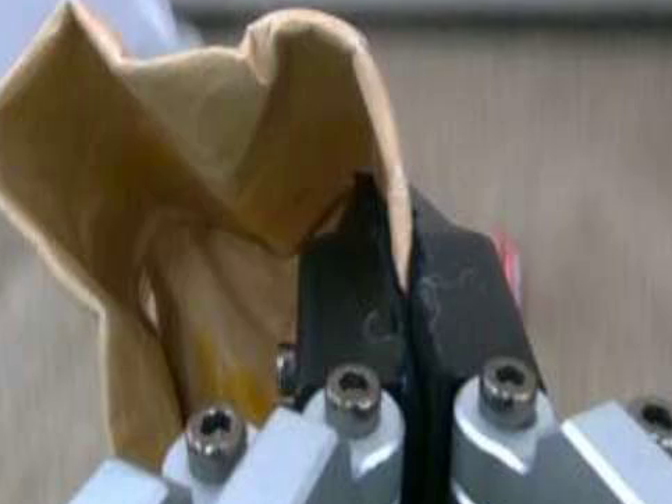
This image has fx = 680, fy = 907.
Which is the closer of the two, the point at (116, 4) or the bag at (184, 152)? the bag at (184, 152)
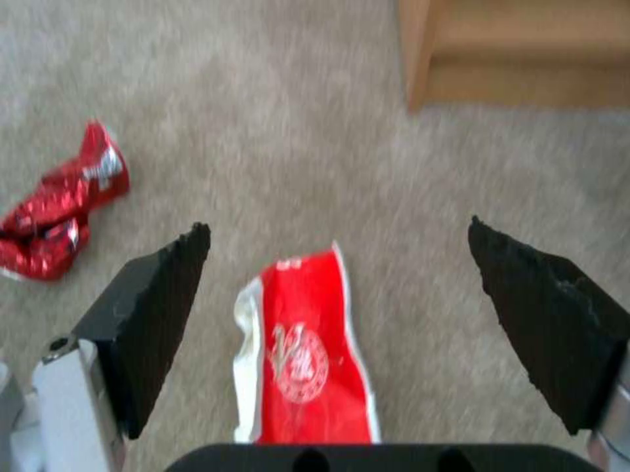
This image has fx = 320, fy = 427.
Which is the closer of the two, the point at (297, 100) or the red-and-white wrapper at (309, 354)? the red-and-white wrapper at (309, 354)
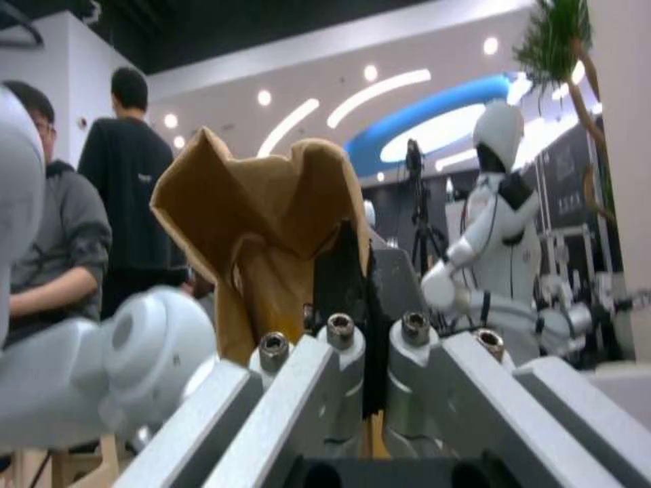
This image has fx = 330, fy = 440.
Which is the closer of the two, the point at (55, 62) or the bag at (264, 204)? the bag at (264, 204)
